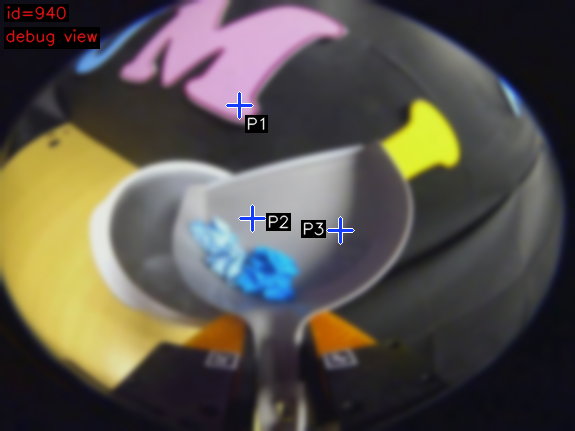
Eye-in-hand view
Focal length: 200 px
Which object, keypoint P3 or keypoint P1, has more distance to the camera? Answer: Keypoint P1.
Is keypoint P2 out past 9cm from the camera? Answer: Yes
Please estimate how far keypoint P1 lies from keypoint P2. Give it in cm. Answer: They're about 22.9cm apart.
